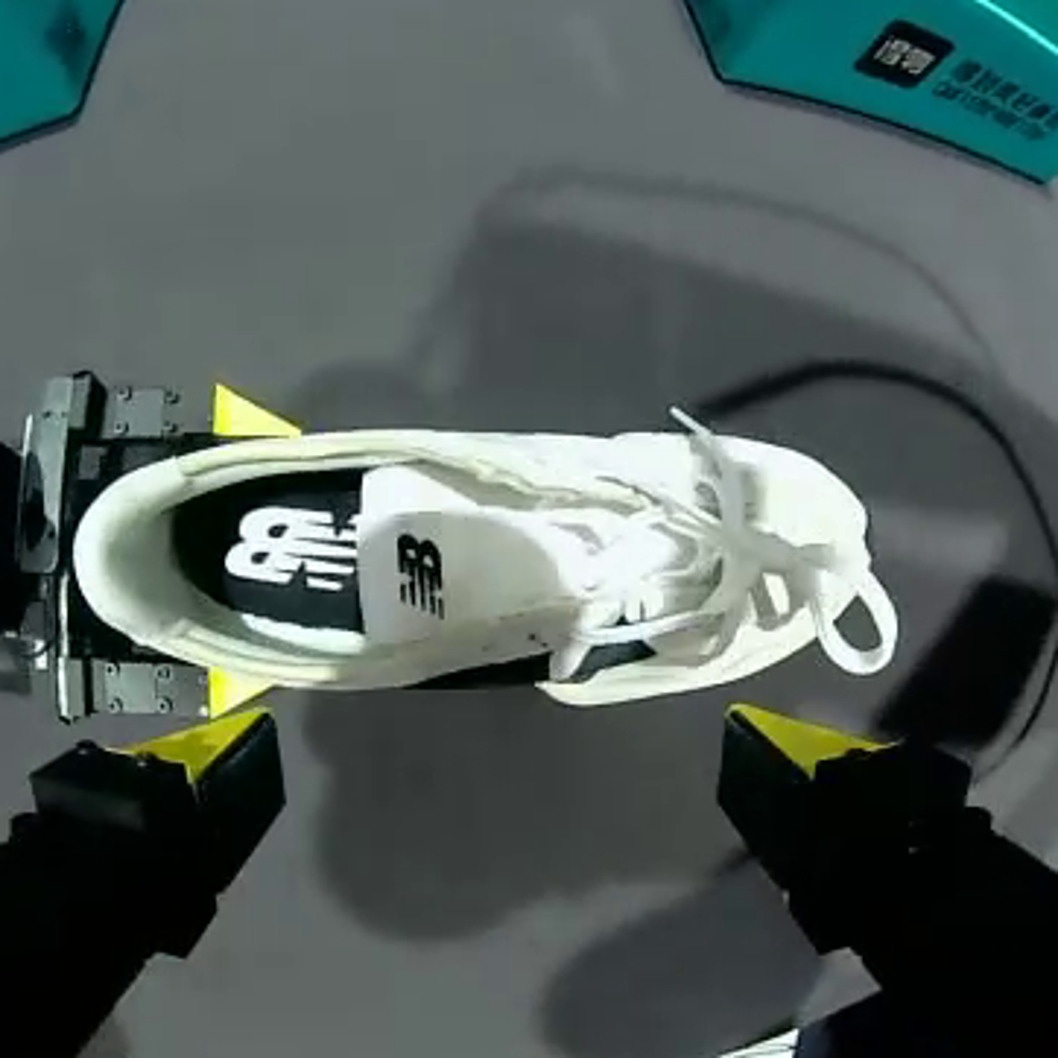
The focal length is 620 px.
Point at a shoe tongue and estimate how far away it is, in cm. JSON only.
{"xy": [451, 556], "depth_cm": 16.8}
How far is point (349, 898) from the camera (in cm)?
24.1
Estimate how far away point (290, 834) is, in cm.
24.1
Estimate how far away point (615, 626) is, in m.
0.189
